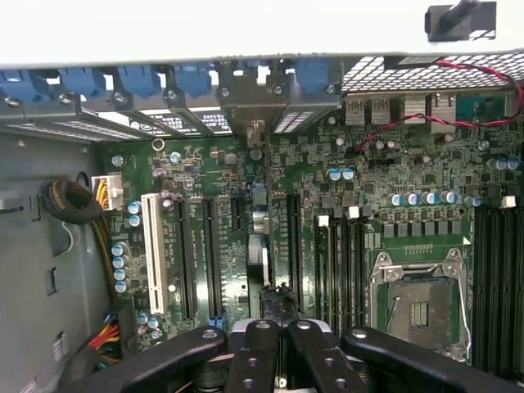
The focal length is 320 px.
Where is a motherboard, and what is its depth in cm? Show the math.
Pixel: (370, 232)
Opposite edges: (112, 226), (494, 241)
Apparent span = √((494 − 112)² + (241 − 226)²) = 382 px
Actual span ≈ 28.7 cm
Distance = focal length × actual span / apparent span = 320 × 28.7 / 382 = 24.0 cm
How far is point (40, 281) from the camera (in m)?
0.170
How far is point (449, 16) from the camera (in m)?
0.084
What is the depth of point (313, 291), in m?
0.244
